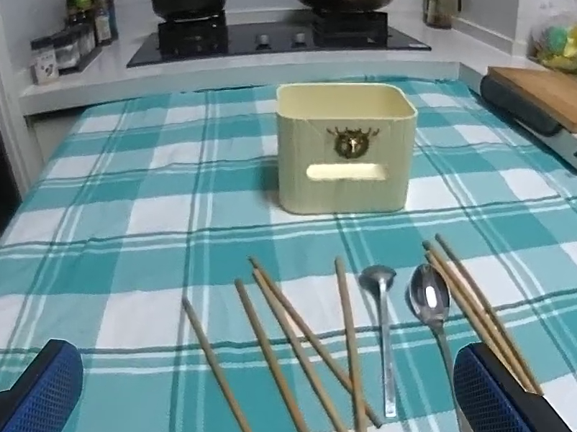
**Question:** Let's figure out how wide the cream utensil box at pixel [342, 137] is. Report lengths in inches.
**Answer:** about 6.1 in

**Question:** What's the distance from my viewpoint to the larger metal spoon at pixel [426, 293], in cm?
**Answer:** about 38.8 cm

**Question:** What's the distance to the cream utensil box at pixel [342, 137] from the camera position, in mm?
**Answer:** about 475 mm

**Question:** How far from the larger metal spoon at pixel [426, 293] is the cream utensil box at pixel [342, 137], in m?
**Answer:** about 0.192 m

